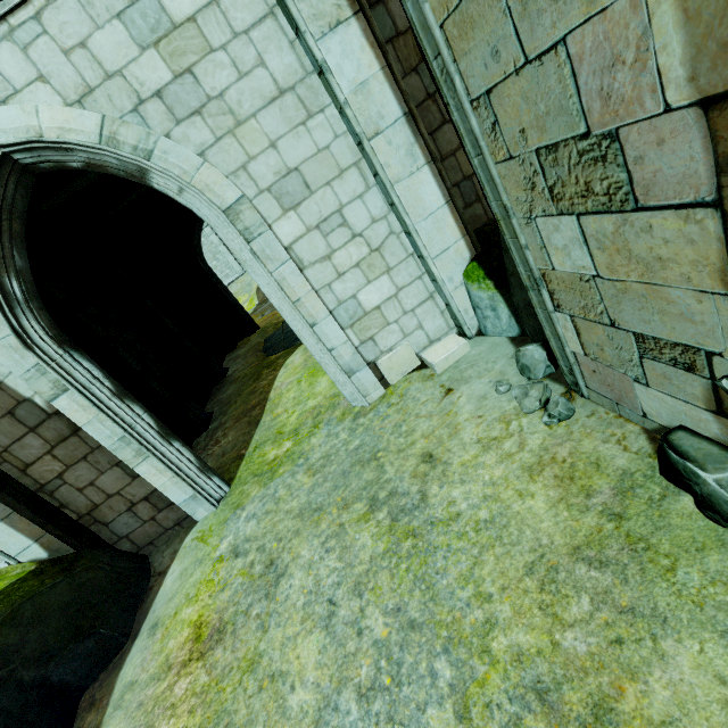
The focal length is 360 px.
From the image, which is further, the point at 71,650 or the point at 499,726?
the point at 71,650

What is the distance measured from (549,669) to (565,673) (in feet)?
0.27

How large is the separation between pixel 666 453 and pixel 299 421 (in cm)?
526

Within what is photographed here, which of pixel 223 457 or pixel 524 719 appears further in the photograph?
pixel 223 457

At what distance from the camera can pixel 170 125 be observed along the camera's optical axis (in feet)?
13.0

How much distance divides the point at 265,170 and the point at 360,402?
3363 mm

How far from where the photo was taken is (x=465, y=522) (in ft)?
10.0

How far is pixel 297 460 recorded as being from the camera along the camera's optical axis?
5.50 metres

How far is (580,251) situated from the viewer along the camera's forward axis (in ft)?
7.35

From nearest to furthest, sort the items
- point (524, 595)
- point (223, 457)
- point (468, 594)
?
point (524, 595) < point (468, 594) < point (223, 457)

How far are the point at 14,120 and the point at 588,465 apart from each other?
6.18 meters

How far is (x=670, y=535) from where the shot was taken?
2215 millimetres

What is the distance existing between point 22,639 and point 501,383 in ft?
19.1

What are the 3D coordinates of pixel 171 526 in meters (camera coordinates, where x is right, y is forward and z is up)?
(-2.96, 5.58, -2.49)

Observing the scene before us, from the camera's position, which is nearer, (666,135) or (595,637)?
(666,135)

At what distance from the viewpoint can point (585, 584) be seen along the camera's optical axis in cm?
226

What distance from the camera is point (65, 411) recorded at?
4.62m

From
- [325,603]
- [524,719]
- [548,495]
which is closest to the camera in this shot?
[524,719]

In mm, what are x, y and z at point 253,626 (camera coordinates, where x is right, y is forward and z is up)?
(-1048, 3439, -2477)

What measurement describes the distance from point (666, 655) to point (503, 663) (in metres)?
0.84

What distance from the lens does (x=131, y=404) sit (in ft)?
16.4

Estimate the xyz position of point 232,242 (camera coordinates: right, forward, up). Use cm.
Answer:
(-164, 455, 152)

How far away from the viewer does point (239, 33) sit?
3834mm
